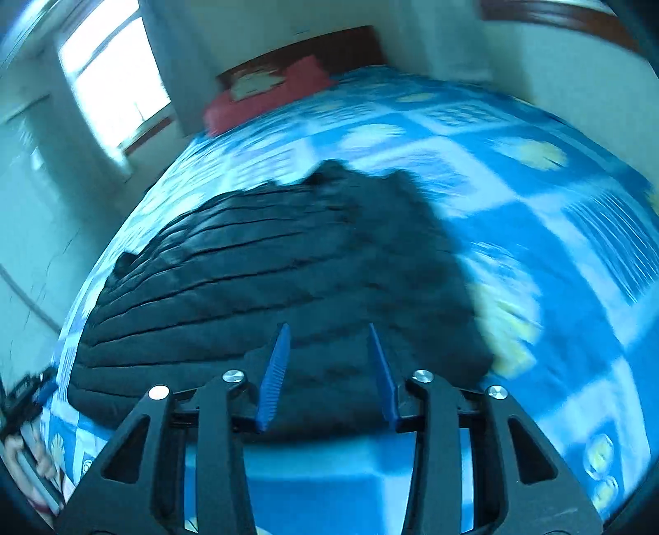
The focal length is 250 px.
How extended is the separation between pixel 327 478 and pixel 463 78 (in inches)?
31.77

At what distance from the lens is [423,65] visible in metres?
0.638

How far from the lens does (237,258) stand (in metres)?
0.230

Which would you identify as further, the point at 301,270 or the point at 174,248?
the point at 174,248

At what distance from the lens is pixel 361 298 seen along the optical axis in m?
0.184

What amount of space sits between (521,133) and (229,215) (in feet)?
1.693

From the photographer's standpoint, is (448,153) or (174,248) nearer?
(174,248)

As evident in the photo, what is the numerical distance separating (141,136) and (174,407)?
2315 mm

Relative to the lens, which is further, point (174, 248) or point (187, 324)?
point (174, 248)

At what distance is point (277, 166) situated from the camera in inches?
19.37

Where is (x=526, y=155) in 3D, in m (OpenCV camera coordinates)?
(0.307, -0.175, 0.282)

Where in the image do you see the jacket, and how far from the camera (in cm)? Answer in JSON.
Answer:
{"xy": [288, 264], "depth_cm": 21.9}

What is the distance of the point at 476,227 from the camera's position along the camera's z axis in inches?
9.26

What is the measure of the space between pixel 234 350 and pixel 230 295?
0.050m

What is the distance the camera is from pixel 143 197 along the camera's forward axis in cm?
179.5

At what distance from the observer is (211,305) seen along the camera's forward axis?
20.4 centimetres

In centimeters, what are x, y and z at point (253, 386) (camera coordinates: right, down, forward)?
(-2.4, 3.7, 7.2)

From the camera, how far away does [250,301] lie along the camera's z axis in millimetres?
203
